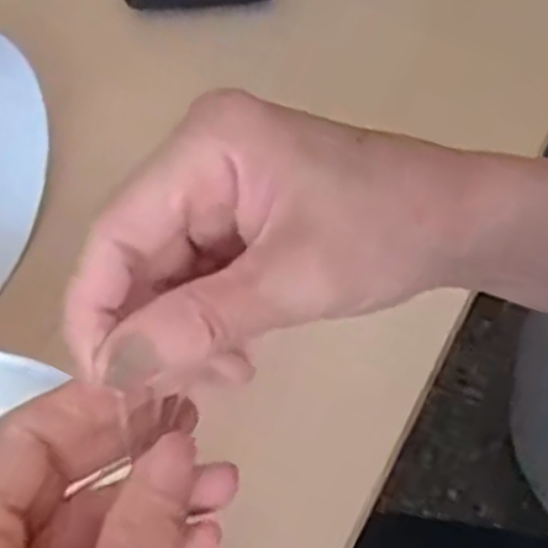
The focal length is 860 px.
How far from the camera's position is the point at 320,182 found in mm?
237

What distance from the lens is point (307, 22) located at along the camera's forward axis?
2.647 ft

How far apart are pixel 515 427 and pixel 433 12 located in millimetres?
628

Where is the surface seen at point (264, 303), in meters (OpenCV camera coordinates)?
(-0.003, 0.008, 0.234)

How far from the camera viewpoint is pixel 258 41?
2.712 ft

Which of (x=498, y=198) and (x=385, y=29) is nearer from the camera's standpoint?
(x=498, y=198)

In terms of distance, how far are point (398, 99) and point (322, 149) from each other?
625 mm

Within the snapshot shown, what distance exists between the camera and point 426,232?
0.812 ft

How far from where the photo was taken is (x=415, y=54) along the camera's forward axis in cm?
81.4

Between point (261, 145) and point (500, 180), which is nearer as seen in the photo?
point (261, 145)

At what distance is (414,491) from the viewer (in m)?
1.16

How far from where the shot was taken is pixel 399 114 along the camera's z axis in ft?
2.78

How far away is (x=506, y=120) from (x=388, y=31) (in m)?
0.15

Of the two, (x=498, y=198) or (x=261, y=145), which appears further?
(x=498, y=198)

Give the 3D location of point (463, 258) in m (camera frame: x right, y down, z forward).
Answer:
(0.059, -0.005, 0.267)

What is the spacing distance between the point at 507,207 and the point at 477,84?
1.915ft

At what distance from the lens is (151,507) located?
0.23 m

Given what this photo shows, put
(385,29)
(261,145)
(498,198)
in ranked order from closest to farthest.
(261,145) → (498,198) → (385,29)

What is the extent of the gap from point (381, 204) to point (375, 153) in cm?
1.6

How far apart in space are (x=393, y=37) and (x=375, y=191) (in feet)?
1.99

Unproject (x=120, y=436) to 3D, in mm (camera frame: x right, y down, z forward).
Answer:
(-46, 49, 257)

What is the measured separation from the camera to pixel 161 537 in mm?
226

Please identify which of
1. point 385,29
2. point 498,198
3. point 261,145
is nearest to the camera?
point 261,145
